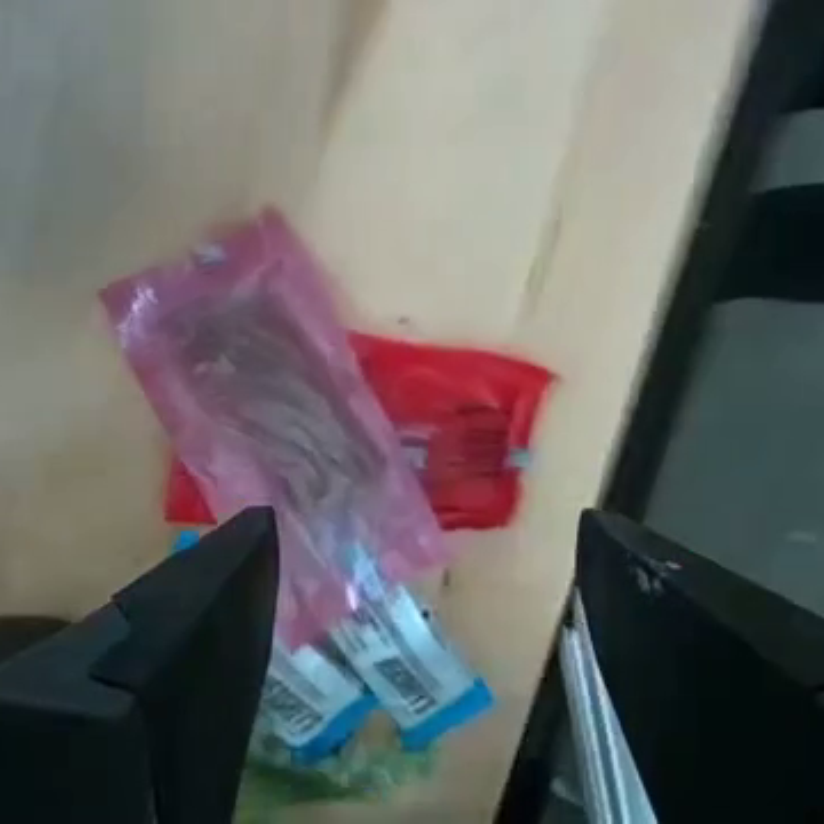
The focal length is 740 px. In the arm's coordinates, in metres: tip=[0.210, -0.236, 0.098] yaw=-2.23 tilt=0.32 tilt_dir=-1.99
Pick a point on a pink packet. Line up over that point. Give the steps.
Pink packet: pixel (230, 330)
Where the gripper would land: (288, 388)
Offset right in the picture ≈ -0.015 m
Offset up in the picture ≈ 0.018 m
Picture right, in the arm's axes = (cos(yaw), sin(yaw)) = (cos(-2.23), sin(-2.23)) = (-0.612, -0.790)
Picture up, in the arm's axes = (-sin(yaw), cos(yaw)) = (0.790, -0.612)
Move = offset right * picture right + offset up * picture up = -0.015 * (-0.612, -0.790) + 0.018 * (0.790, -0.612) = (0.023, 0.001) m
Goal = tip + move = (0.210, -0.236) + (0.023, 0.001) = (0.233, -0.235) m
Length of the move = sqrt(0.023^2 + 0.001^2) = 0.023 m
Lined up to begin with (within 0.02 m)? 0.023 >= 0.02, so no
